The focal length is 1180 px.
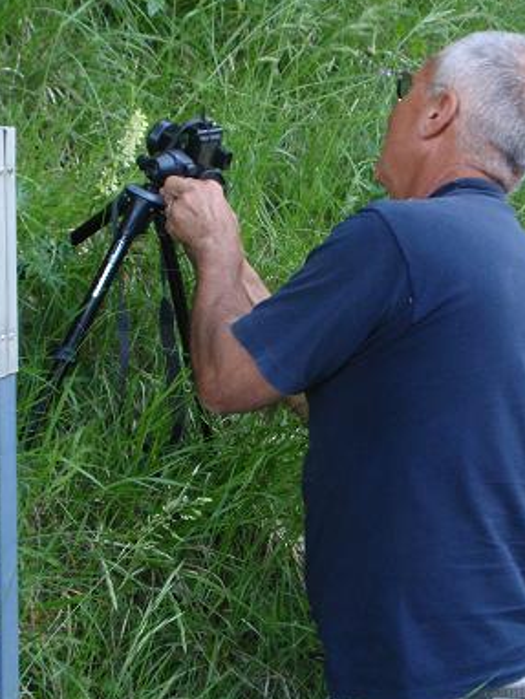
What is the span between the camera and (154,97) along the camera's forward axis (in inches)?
136

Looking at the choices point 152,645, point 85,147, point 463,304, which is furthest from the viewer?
point 85,147

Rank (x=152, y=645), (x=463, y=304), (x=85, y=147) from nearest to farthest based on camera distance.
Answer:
(x=463, y=304) < (x=152, y=645) < (x=85, y=147)

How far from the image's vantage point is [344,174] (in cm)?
364

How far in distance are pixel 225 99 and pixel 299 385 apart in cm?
158

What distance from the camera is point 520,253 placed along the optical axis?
2.22m

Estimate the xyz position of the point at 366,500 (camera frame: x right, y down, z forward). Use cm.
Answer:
(19, 28, 215)

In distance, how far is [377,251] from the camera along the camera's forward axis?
2082 millimetres

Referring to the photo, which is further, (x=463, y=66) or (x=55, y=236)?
(x=55, y=236)

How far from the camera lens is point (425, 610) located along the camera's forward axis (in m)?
2.13

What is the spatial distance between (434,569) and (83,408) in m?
0.93

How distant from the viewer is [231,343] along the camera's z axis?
7.15ft

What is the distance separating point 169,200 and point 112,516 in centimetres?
70

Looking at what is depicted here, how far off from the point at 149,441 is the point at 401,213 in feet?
2.82

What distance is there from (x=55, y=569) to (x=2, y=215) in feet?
3.58

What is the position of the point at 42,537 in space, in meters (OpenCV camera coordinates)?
(-0.45, 0.38, 2.40)

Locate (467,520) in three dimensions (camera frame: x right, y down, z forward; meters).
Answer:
(0.37, 0.31, 2.12)

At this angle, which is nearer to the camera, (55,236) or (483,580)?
(483,580)

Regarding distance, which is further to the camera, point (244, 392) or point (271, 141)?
point (271, 141)

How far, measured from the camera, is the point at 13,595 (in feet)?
5.83

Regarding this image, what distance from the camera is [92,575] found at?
2441 millimetres

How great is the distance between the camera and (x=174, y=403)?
8.56 feet

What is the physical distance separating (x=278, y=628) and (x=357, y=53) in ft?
7.10
